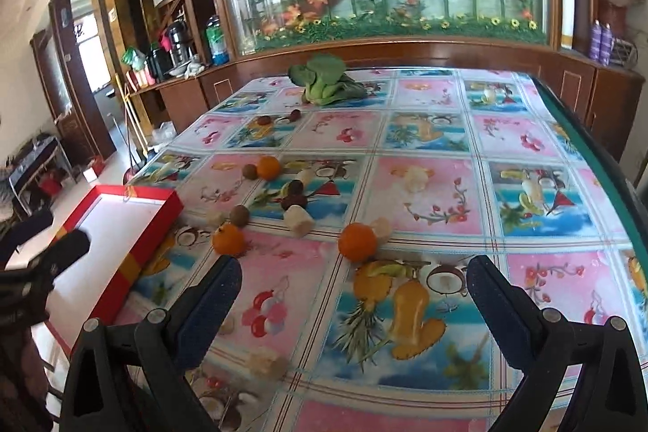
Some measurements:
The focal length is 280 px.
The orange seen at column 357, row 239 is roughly 33 mm across.
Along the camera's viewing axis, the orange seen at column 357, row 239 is 227 mm out.
